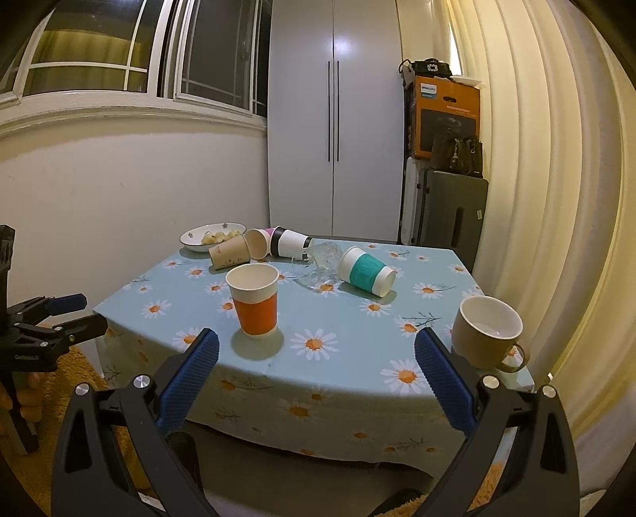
The depth of the pink cup near (260, 243) is 55.8cm.
The depth of the daisy tablecloth near (350, 330) is 35.2cm.
Along the camera's viewing axis, the teal-banded cup near (367, 272) is 42.1cm out.
Of the brown paper cup near (229, 253) and point (433, 239), the one with the larger depth is point (433, 239).
The estimated depth of the orange cup near (254, 300) from the camera is 29.5cm.
As the crow flies, the black-banded cup near (289, 243) to the teal-banded cup near (367, 272) is 21.2cm.
